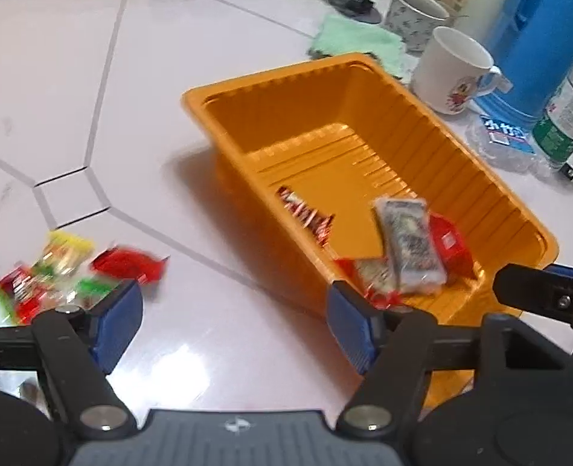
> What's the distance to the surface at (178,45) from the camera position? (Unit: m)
0.458 m.
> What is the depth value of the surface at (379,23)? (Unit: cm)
63.7 cm.
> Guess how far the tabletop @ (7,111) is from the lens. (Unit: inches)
13.2 in.
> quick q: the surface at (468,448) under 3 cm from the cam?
No.
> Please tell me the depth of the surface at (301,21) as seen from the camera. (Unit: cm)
56.6 cm.
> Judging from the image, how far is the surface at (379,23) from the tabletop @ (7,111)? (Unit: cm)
54.5 cm.
